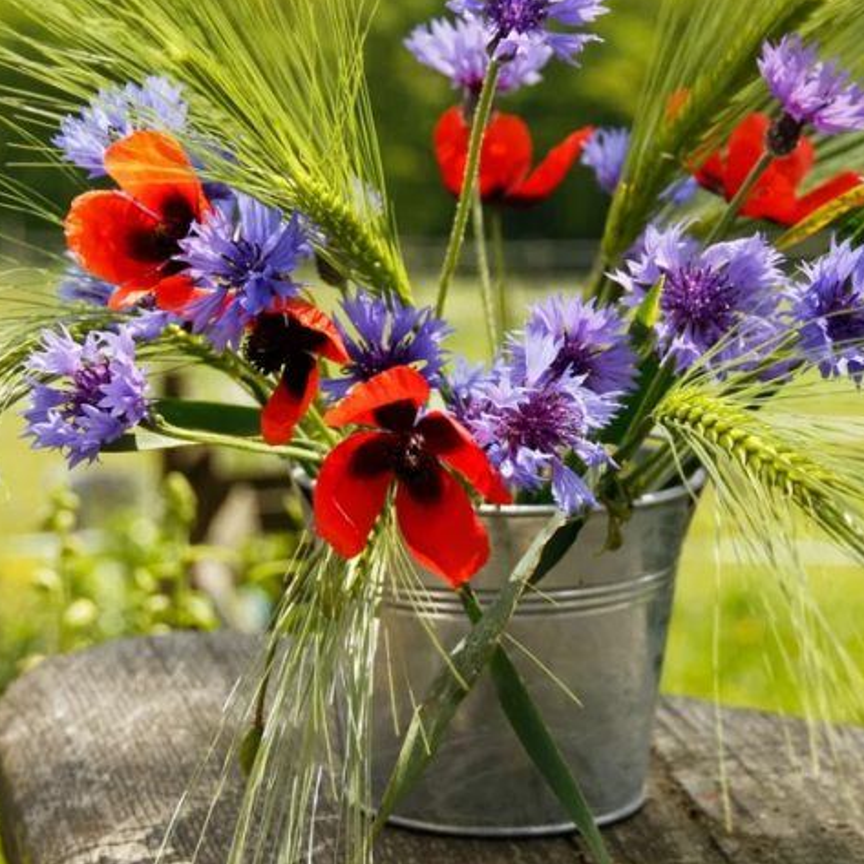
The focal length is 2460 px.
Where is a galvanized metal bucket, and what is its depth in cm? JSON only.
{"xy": [559, 669], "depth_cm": 76.6}
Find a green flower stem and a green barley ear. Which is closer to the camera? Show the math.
Green flower stem: at (468, 185), depth ≈ 75.1 cm
Green barley ear: at (760, 455), depth ≈ 68.1 cm
Depths: 68.1 < 75.1
Closer: green barley ear
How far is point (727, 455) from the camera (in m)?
0.690
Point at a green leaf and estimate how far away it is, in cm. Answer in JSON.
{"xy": [554, 768], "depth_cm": 71.4}
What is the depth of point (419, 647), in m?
0.765
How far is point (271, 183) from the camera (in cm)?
70.7
